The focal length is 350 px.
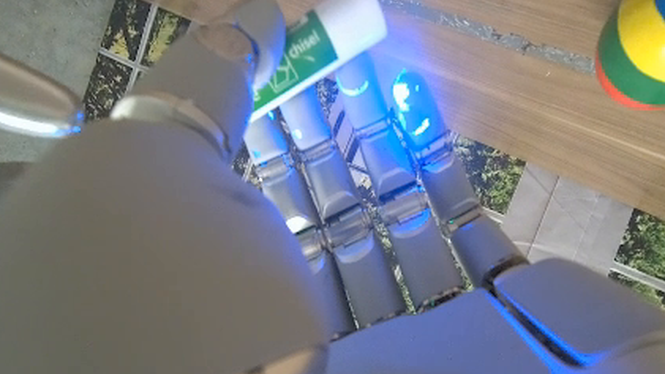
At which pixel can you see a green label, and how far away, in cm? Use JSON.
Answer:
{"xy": [319, 35], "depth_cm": 13.0}

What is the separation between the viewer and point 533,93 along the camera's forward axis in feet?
1.06

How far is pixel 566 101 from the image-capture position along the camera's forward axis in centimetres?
30.4

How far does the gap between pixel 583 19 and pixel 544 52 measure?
4.9 centimetres

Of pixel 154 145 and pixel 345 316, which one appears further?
pixel 345 316

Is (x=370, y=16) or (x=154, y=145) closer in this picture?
(x=154, y=145)

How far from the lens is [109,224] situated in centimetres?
5.2

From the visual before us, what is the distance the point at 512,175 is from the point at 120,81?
31.80 inches

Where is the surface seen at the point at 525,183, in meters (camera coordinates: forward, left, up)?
(0.482, -0.279, 0.004)

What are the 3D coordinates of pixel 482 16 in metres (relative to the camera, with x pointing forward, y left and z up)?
(0.269, -0.115, 0.117)

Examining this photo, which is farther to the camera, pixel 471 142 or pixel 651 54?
pixel 471 142

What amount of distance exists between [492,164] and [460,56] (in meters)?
0.22

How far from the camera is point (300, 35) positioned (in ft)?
0.43

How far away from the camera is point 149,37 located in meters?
0.83

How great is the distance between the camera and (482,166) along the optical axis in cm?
51.0

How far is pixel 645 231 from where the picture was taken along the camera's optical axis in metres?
0.41

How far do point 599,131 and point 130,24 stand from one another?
0.91 meters

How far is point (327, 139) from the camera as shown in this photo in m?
0.15
